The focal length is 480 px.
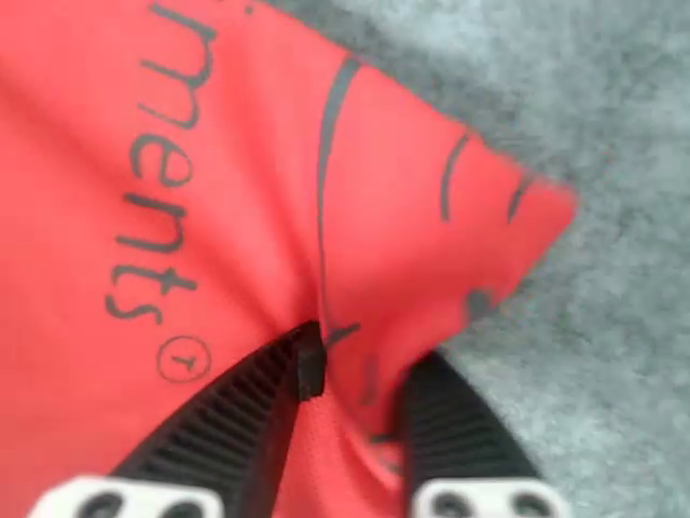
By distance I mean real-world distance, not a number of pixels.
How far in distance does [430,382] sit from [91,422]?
0.103 metres

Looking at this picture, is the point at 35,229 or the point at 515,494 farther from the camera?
the point at 35,229

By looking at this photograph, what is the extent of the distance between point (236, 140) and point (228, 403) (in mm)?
68

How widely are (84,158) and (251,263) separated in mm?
52

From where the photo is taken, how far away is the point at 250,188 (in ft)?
0.432

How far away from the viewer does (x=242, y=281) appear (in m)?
0.137

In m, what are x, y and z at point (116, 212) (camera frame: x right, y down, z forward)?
(-0.065, -0.013, 0.134)

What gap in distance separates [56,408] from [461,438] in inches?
4.68

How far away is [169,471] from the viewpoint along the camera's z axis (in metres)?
0.080

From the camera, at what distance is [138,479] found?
7.6 cm

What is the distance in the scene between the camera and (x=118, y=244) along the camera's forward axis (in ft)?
0.444

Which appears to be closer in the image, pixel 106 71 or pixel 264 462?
pixel 264 462

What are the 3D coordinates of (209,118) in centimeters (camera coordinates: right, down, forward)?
(-3.9, -3.8, 12.9)

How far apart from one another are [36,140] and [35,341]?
5.5cm

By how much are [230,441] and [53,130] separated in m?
0.095

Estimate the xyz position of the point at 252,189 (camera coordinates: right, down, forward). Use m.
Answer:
(-0.028, -0.019, 0.132)

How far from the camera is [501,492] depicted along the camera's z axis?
0.075 m

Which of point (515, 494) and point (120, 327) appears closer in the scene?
point (515, 494)

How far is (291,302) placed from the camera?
0.137 m

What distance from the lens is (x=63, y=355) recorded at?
0.457 ft

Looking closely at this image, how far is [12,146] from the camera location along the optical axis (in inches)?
4.98
